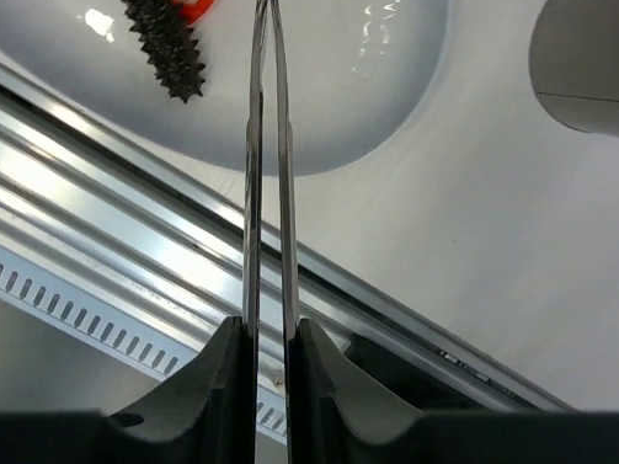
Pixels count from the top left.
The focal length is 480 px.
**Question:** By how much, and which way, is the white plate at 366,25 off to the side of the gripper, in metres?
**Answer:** Right 0.054 metres.

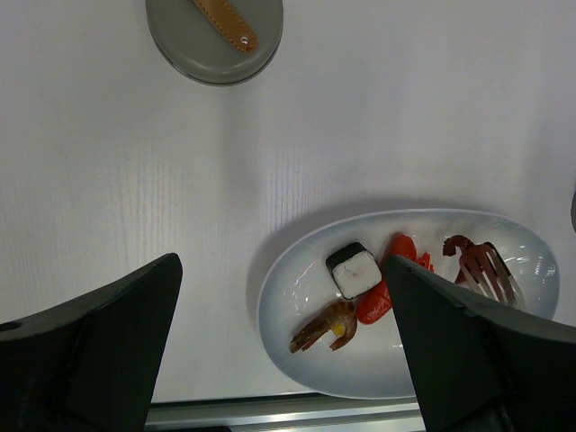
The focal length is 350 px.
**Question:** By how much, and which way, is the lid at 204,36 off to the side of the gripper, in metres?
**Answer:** Left 0.065 metres.

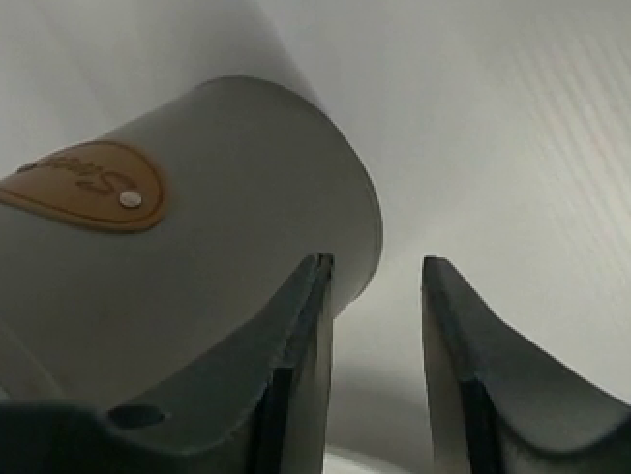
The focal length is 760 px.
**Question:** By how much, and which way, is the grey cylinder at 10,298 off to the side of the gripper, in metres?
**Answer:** Left 0.080 metres.

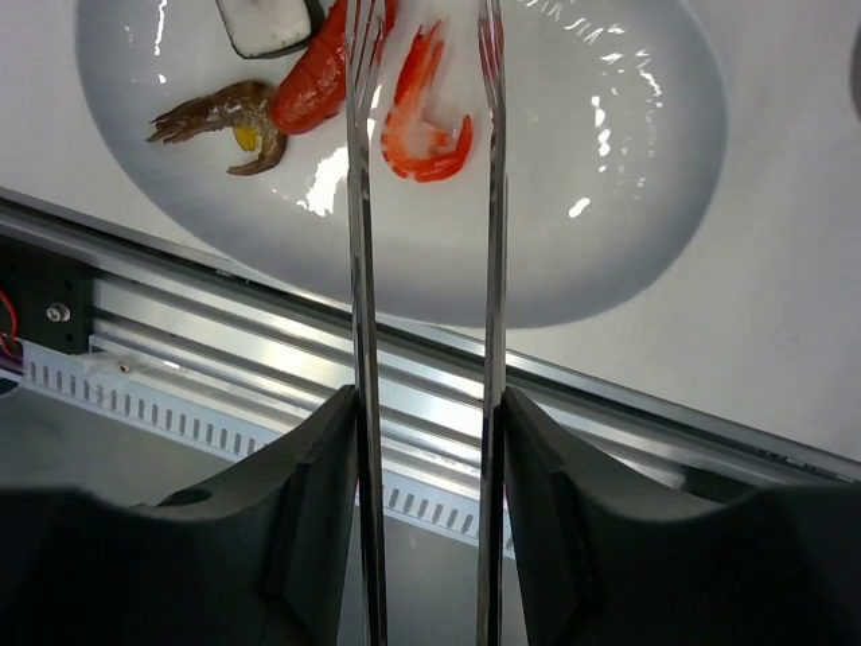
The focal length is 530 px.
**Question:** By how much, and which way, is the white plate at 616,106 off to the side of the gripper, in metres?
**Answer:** Right 0.089 metres.

